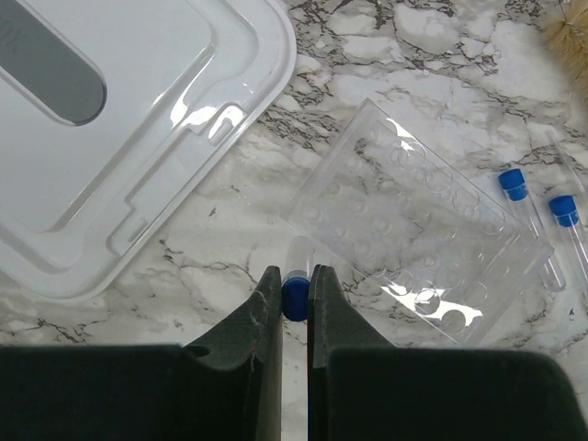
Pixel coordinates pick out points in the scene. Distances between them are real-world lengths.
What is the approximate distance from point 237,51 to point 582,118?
0.682ft

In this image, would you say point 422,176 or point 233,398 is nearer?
point 233,398

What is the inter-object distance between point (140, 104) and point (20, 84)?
0.202ft

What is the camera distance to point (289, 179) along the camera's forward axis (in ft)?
0.782

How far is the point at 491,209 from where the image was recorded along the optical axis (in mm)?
238

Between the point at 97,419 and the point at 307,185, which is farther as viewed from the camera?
the point at 307,185

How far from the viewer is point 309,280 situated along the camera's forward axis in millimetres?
130

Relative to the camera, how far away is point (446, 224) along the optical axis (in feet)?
0.787

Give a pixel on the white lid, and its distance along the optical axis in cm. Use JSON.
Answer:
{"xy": [113, 138], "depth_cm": 22.2}

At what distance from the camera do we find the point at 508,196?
23.6 centimetres

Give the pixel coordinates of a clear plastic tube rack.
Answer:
[407,239]

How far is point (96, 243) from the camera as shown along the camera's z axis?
230mm

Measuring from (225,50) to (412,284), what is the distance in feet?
0.573

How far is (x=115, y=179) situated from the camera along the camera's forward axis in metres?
0.227

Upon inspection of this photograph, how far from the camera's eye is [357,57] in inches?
8.94

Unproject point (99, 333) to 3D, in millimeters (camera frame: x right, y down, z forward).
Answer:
(-121, 71, 256)

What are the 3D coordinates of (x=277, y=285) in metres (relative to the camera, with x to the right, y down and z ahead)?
(-0.005, 0.020, 0.121)

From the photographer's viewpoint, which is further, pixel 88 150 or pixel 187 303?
pixel 187 303

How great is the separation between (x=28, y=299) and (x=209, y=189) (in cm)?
13.1
